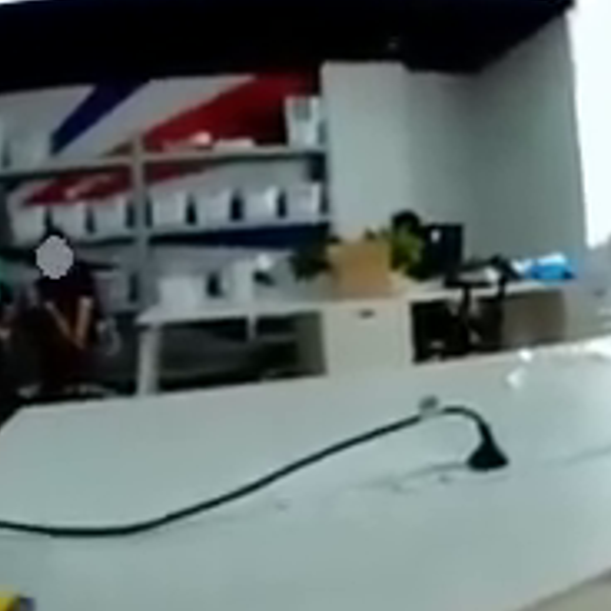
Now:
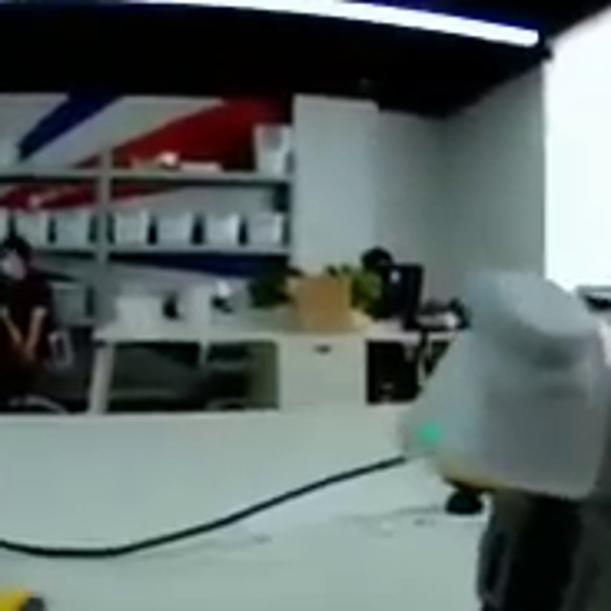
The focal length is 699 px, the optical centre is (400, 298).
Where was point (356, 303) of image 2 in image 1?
[397, 266]
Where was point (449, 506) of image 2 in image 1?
[472, 462]
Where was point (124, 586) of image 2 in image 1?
[142, 562]
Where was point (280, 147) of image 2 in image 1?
[311, 118]
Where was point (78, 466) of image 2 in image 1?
[104, 448]
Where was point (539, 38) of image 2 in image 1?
out of view
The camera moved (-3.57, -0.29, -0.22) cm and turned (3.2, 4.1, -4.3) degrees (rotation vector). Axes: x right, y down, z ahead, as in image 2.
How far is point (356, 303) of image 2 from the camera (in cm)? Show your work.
In image 1: (397, 266)
Lens distortion: small
With the camera's turn undone = (397, 266) rotated by (-3.2, -4.1, 4.3) degrees = (348, 303)
Disparity in x = 348 - 356 = -8 px, too small to triangulate
Estimated depth ~ 309.5 cm
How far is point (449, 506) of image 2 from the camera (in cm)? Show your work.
In image 1: (472, 462)
Lens distortion: too large to triangulate
Estimated depth ~ 61.7 cm
